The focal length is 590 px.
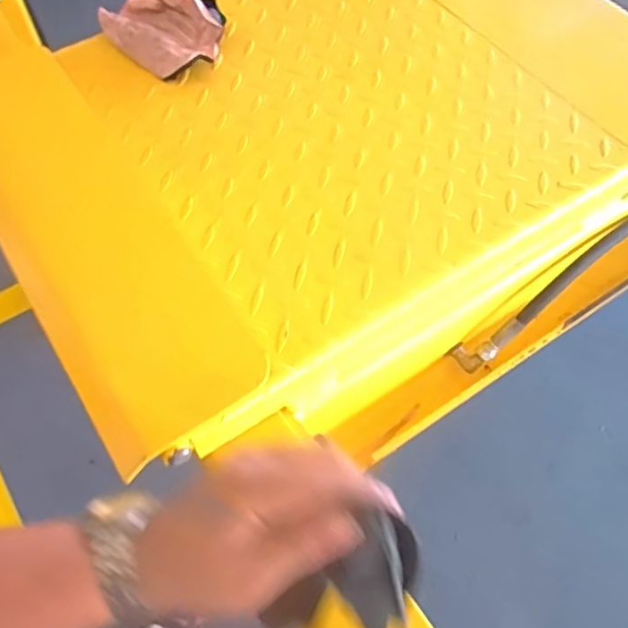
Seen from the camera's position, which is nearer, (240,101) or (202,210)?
(202,210)

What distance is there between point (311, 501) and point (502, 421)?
1.387 m

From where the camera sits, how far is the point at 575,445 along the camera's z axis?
152.9 centimetres

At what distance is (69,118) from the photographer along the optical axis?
600 millimetres

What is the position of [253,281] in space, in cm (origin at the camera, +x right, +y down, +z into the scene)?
(-5.3, -2.9, 51.8)

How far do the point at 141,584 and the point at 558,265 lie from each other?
0.517 metres

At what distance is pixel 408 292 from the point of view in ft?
1.706

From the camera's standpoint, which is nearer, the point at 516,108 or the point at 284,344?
the point at 284,344

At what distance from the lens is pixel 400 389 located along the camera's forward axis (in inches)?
25.89

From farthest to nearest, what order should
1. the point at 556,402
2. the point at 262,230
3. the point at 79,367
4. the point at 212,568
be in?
the point at 556,402
the point at 262,230
the point at 79,367
the point at 212,568

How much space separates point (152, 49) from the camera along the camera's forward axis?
2.084ft

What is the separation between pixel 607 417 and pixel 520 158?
3.774 feet

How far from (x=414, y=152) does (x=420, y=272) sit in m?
0.141

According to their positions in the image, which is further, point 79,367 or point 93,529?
point 79,367

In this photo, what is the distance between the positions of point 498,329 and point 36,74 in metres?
0.564

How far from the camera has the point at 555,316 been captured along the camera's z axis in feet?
2.338

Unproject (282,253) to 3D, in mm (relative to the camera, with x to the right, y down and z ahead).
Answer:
(-29, -54, 534)

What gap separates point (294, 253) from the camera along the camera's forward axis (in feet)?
1.751

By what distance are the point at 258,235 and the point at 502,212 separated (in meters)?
0.231

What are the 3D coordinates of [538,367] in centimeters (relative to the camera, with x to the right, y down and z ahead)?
(57.8, 14.0, 154.3)

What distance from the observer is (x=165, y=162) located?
0.583m

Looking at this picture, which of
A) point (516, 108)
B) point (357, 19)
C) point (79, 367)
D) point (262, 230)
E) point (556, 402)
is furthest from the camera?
point (556, 402)

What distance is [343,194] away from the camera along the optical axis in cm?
56.9
